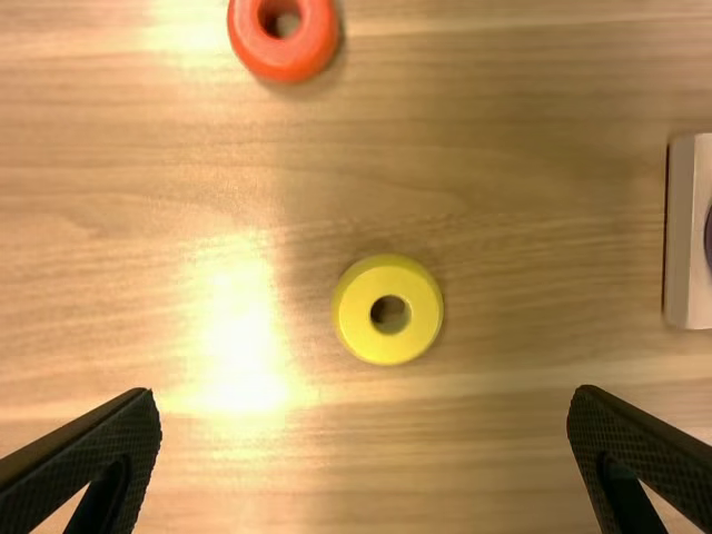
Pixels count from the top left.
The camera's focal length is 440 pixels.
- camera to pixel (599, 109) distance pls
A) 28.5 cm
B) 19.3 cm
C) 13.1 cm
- B) 19.3 cm
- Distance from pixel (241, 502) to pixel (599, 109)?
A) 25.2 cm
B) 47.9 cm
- A) 25.2 cm
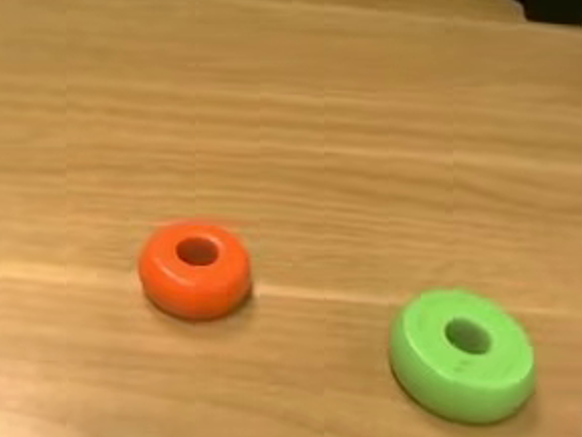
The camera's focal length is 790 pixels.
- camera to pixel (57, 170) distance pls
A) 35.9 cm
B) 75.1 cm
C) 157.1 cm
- A) 35.9 cm
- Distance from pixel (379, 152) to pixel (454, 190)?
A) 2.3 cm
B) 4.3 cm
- B) 4.3 cm
